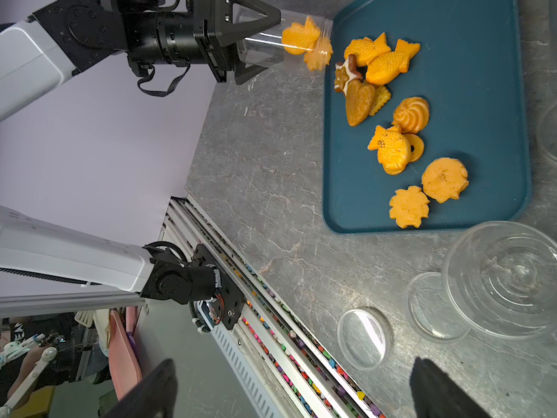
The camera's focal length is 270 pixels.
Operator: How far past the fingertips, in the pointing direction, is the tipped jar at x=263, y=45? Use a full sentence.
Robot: The remaining forward travel before the fingers are even with the tipped jar at x=263, y=45 is 13 in.
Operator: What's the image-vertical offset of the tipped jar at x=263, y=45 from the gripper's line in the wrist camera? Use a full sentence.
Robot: Relative to where the jaws point in the wrist view, the tipped jar at x=263, y=45 is 5 in up.
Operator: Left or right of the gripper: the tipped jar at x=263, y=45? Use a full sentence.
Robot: To line up with the tipped jar at x=263, y=45, the gripper must shift left.
